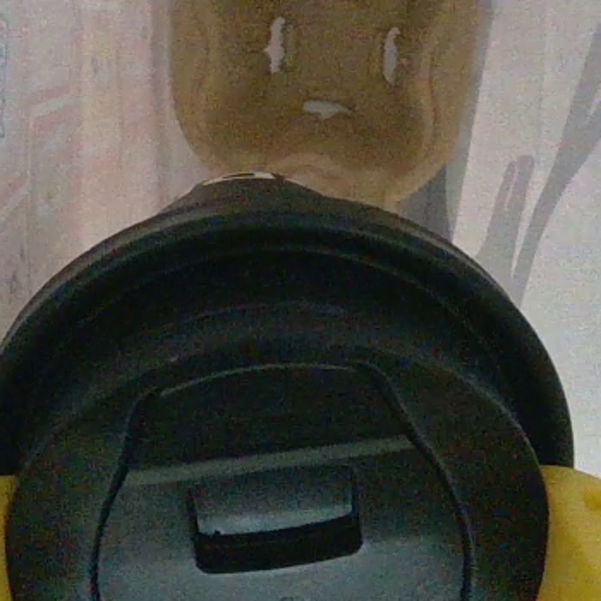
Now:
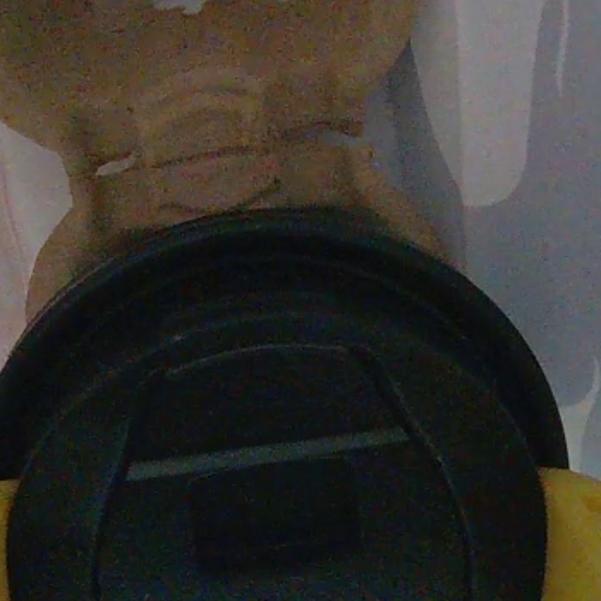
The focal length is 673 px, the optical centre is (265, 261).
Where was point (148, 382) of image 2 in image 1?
moved
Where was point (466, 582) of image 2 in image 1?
moved
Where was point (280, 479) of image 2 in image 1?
moved
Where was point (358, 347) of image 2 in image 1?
moved
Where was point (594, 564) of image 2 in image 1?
on the gripper
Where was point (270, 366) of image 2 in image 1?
moved
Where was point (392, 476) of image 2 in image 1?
moved
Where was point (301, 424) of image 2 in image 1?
moved
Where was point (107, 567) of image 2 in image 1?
moved
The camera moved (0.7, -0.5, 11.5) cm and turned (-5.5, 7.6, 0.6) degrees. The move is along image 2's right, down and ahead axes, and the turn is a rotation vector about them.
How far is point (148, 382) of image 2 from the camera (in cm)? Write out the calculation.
In image 1: it moved, so can't triangulate
Estimated depth: about 7.4 cm
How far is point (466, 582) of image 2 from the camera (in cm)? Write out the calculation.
In image 1: it moved, so can't triangulate
Estimated depth: about 7.7 cm
